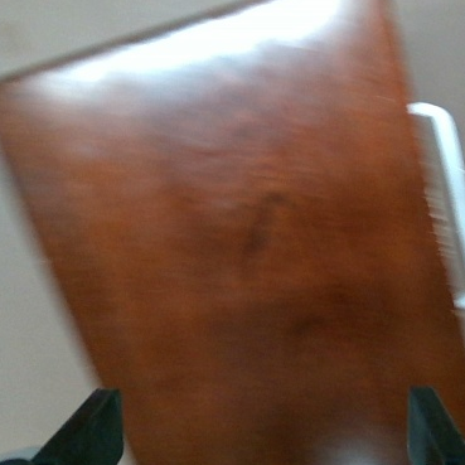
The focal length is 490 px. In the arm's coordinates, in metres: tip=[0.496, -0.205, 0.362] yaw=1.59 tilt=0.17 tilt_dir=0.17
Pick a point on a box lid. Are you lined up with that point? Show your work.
Box lid: at (242, 241)
Where the gripper would land: (273, 257)
Gap right in the picture ≈ -0.020 m
Gap up in the picture ≈ 0.011 m
Picture right, in the arm's axes = (cos(yaw), sin(yaw)) = (cos(1.59), sin(1.59)) = (-0.019, 1.000)
Picture up, in the arm's axes = (-sin(yaw), cos(yaw)) = (-1.000, -0.019)
Move = gap right * picture right + gap up * picture up = -0.020 * (-0.019, 1.000) + 0.011 * (-1.000, -0.019) = (-0.011, -0.020) m
Goal = tip + move = (0.496, -0.205) + (-0.011, -0.020) = (0.485, -0.225) m
Length of the move = sqrt((-0.011)^2 + (-0.020)^2) = 0.023 m
Lined up (within 0.02 m)? 0.023 >= 0.02, so no
